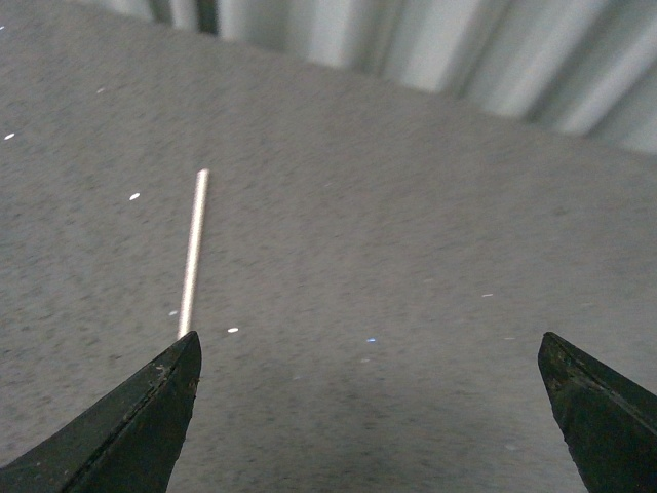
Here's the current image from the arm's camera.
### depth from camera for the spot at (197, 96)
Approximately 44.1 centimeters.

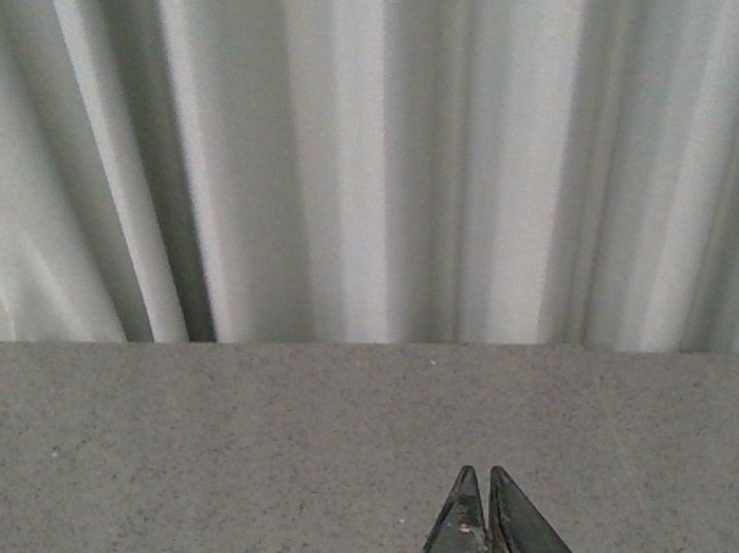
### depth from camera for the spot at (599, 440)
Approximately 49.7 centimeters.

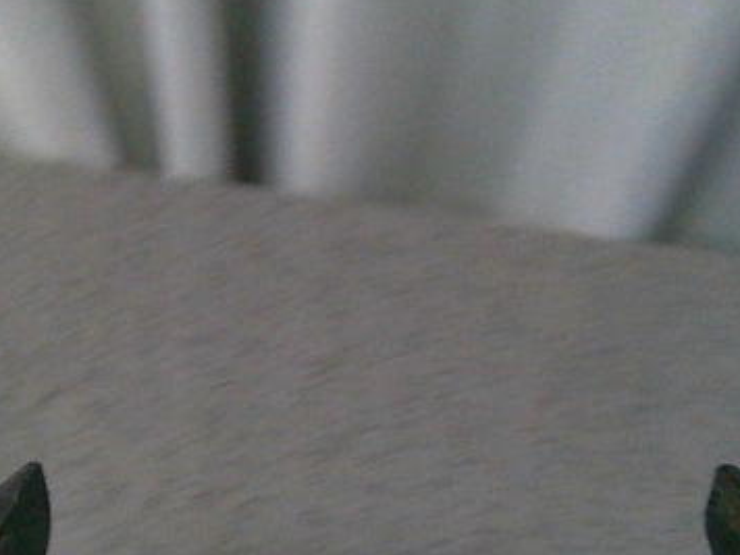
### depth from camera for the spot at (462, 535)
Approximately 28.8 centimeters.

